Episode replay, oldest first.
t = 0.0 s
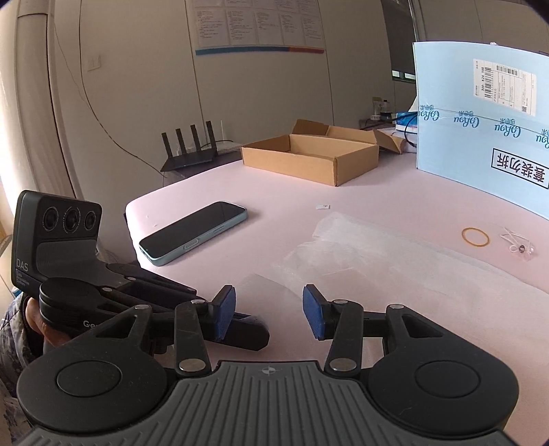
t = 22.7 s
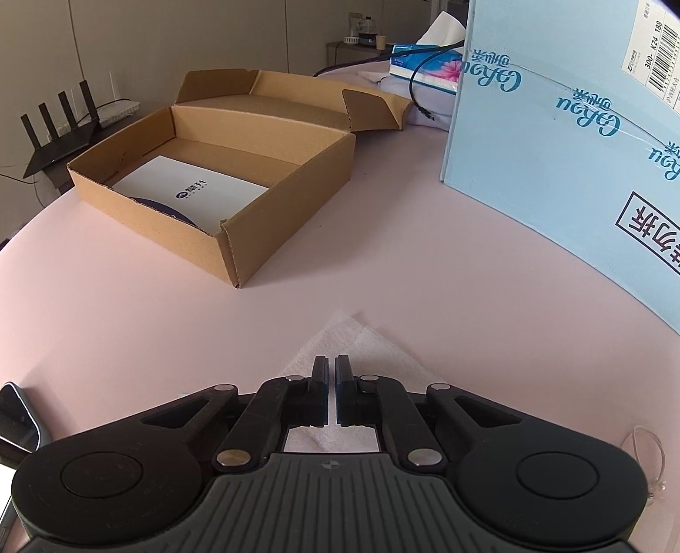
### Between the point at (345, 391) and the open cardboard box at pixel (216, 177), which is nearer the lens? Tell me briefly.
The point at (345, 391) sits closer.

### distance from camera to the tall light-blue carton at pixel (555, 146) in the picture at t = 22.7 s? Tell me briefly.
About 8.2 in.

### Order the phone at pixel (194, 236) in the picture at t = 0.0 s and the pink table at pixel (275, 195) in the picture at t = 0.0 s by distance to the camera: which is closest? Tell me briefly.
Going with the phone.

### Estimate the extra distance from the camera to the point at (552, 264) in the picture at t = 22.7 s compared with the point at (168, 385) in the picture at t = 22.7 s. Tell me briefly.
It's 3.0 in deeper.

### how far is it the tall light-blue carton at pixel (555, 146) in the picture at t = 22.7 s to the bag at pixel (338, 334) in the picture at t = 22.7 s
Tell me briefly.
9.0 in or so.

